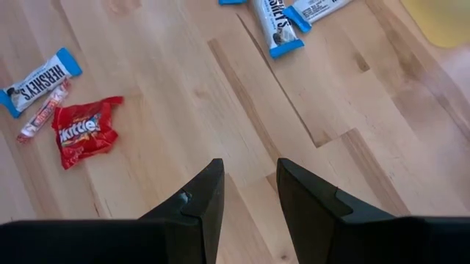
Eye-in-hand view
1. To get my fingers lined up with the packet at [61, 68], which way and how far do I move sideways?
About 20.0 cm to the left, I think.
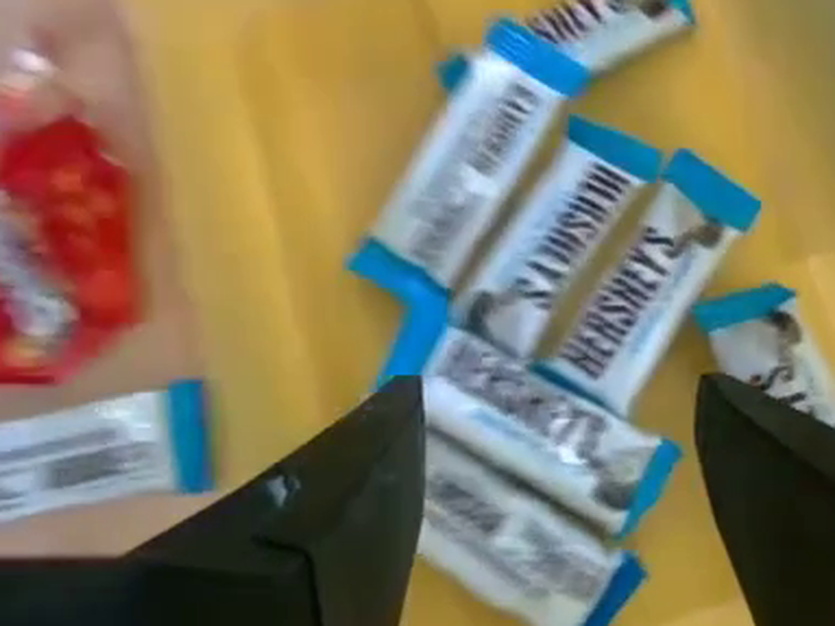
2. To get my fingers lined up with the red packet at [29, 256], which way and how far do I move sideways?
About 16.1 cm to the left, I think.
